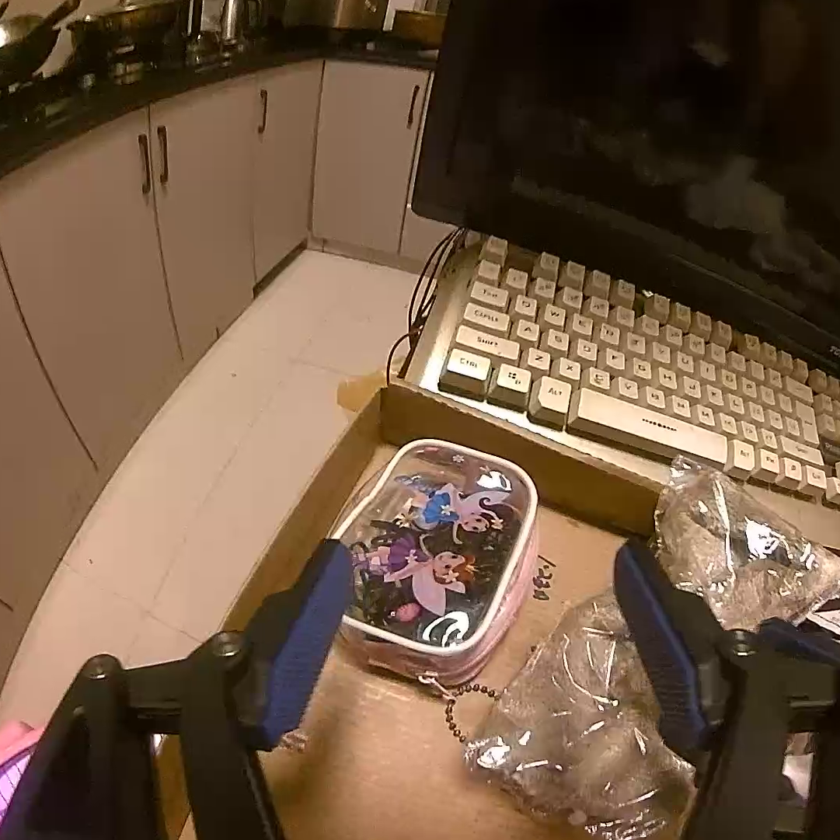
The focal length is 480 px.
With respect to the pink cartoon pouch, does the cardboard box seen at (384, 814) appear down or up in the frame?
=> Down
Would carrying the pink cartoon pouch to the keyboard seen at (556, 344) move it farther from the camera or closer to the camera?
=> Farther
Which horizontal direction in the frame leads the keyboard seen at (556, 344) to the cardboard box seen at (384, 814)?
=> Left
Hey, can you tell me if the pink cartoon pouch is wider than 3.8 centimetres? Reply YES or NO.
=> YES
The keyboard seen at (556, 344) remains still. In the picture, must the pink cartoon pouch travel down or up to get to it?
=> Up
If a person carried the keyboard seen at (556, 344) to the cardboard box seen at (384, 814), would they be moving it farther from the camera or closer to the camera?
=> Closer
